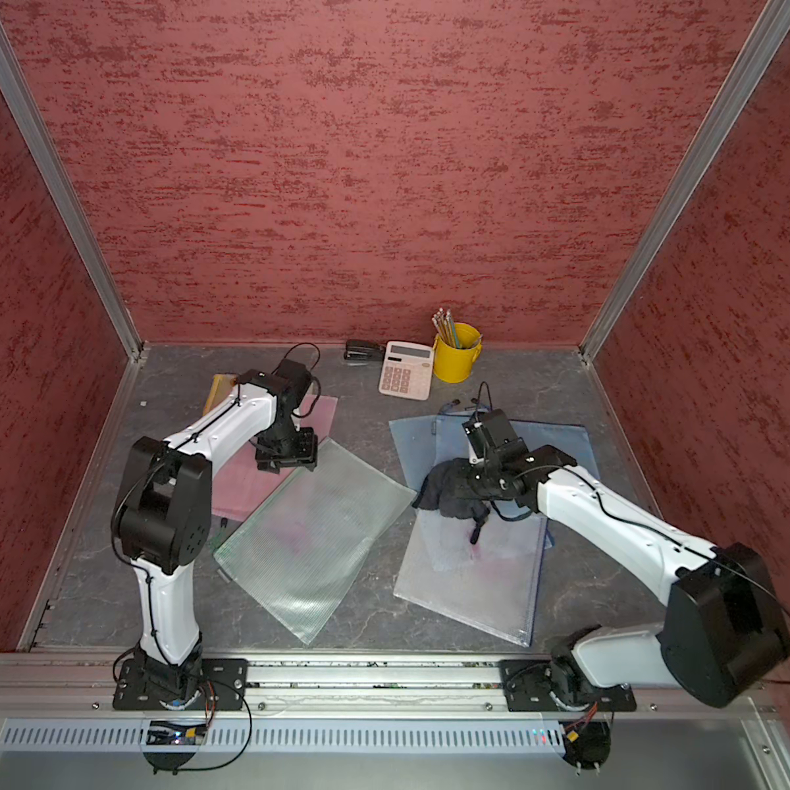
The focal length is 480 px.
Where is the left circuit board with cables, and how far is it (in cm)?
(158, 733), 73.5 cm
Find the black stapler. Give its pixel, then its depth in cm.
(356, 352), 120.5 cm
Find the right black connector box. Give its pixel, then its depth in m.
(592, 742), 0.725 m
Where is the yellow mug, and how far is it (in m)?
(453, 363), 1.123 m
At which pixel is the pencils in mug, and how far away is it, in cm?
(444, 322), 105.6 cm
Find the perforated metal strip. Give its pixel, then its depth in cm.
(91, 737), 71.5 cm
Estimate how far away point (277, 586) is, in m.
0.846
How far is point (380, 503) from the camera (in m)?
0.953
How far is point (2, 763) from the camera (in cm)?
70.7
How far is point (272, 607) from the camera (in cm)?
82.9
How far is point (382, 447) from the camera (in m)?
1.043
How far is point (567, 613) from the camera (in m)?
0.832
